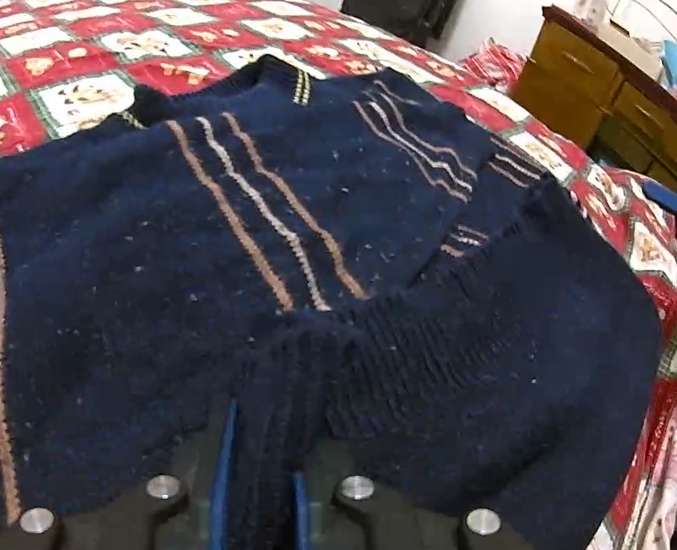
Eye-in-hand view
1. Report the depth value at the spot at (181, 292). Answer in inches. Leave out the unit.
5.5
2. Any idea how far the spot at (442, 348) is from the spot at (494, 187)? Answer in inches. Leave out the unit.
6.9
3. Distance from the spot at (45, 443) to the spot at (181, 292)? Answer in inches. Leave out the unit.
2.8
